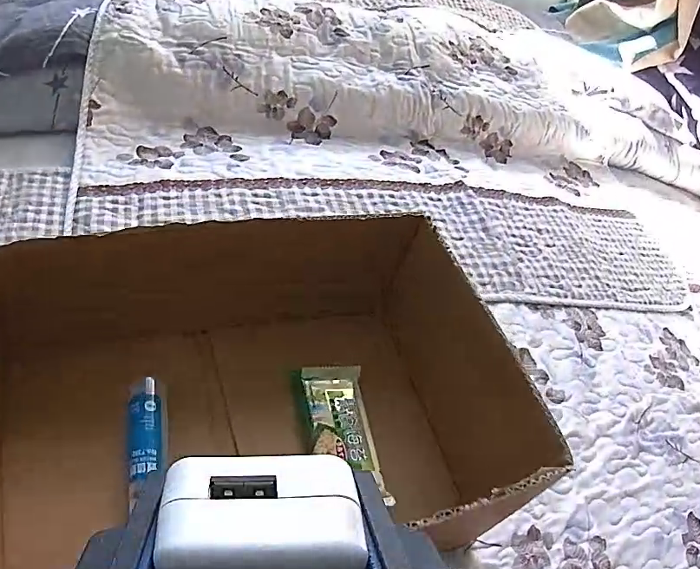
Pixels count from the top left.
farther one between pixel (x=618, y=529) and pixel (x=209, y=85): Pixel (x=209, y=85).
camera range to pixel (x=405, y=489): 35.9 cm.
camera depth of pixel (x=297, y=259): 38.6 cm.
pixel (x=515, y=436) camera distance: 31.3 cm.
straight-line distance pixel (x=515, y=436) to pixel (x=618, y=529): 19.4 cm.
